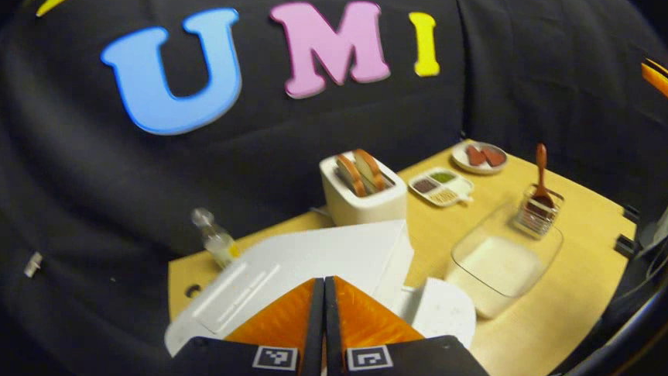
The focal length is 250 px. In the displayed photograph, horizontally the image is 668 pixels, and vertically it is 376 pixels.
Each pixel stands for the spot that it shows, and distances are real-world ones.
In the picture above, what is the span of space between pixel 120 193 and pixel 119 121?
194mm

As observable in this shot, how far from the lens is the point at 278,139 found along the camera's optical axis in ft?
1.994

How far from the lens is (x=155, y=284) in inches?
22.33

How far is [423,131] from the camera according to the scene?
82.9 cm

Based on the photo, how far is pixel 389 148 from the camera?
0.777 metres

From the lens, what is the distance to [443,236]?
1.655ft

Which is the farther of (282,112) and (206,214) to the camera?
(282,112)

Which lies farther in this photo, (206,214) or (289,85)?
(289,85)

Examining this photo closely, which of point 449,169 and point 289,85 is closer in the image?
point 289,85

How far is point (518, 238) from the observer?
440mm

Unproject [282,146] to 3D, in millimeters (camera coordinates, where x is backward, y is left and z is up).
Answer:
(-623, 134, 120)

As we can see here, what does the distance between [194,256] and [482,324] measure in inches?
26.67

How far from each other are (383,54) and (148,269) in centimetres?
100.7

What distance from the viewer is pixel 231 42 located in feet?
1.435

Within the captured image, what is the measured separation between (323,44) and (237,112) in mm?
299

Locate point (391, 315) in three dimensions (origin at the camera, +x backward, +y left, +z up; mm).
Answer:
(-95, -26, -65)

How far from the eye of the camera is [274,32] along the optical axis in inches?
18.80
